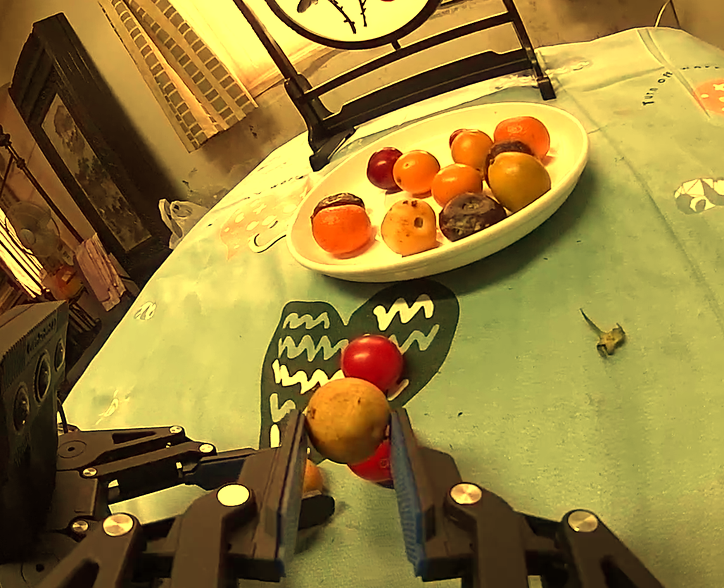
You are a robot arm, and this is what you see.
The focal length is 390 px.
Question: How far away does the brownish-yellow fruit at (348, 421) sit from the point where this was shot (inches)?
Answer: The depth of the brownish-yellow fruit at (348, 421) is 4.3 inches.

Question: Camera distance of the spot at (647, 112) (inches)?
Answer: The estimated depth of the spot at (647, 112) from the camera is 9.6 inches.

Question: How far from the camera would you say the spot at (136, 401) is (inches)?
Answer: The camera sees the spot at (136, 401) at a depth of 12.7 inches.

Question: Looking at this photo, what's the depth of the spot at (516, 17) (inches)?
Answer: The depth of the spot at (516, 17) is 14.6 inches.

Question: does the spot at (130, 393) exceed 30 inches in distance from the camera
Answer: nope

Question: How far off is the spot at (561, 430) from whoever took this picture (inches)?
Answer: The camera sees the spot at (561, 430) at a depth of 5.2 inches.

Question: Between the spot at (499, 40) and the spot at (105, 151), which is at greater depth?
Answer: In terms of distance to the camera, between the spot at (499, 40) and the spot at (105, 151) the larger belongs to the spot at (105, 151).

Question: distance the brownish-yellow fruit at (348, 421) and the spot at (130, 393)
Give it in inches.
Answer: The Euclidean distance from the brownish-yellow fruit at (348, 421) to the spot at (130, 393) measures 13.3 inches.

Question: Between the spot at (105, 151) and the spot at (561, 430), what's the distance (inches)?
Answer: A string stretched from the spot at (105, 151) to the spot at (561, 430) would measure 71.1 inches.

